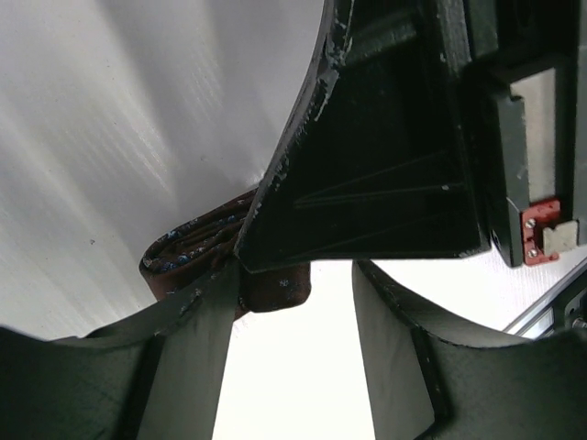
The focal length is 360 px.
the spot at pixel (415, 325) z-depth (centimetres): 7.9
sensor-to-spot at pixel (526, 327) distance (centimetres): 31.2
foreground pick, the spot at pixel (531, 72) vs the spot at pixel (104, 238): spot at pixel (531, 72)
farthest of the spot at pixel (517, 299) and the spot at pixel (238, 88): spot at pixel (517, 299)
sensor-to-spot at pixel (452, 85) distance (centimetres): 7.3
